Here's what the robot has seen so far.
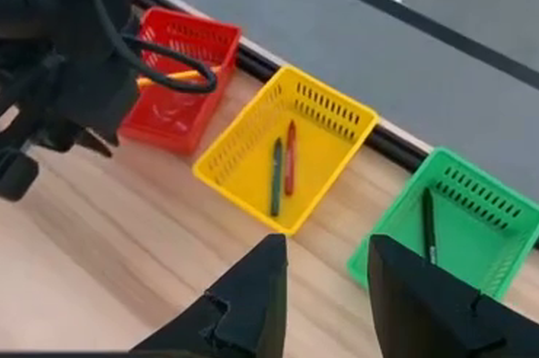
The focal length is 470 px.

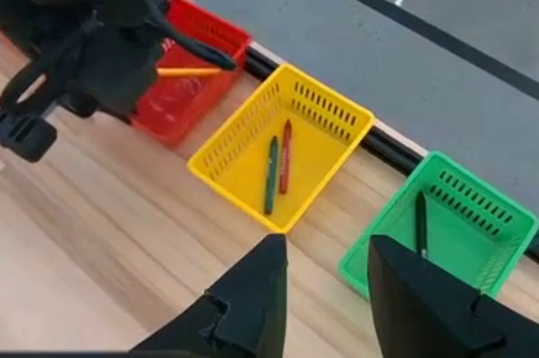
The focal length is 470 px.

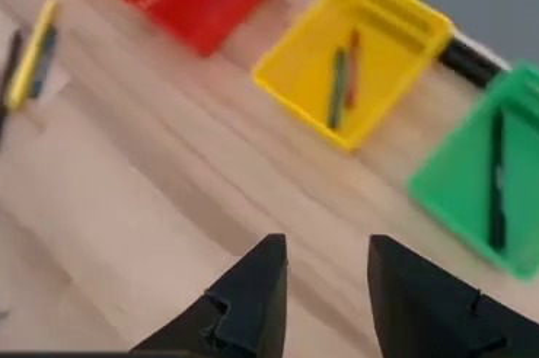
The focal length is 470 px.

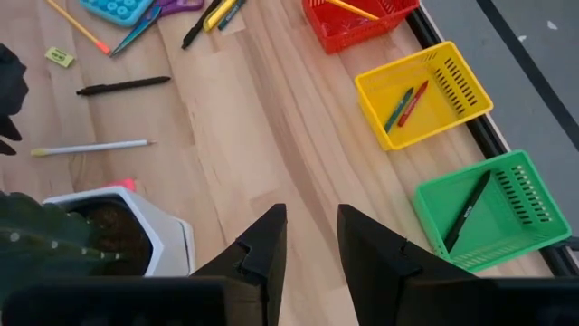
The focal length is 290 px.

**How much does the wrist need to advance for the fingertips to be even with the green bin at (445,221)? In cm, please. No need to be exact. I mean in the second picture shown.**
32

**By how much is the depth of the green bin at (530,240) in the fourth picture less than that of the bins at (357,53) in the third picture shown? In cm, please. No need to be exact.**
12

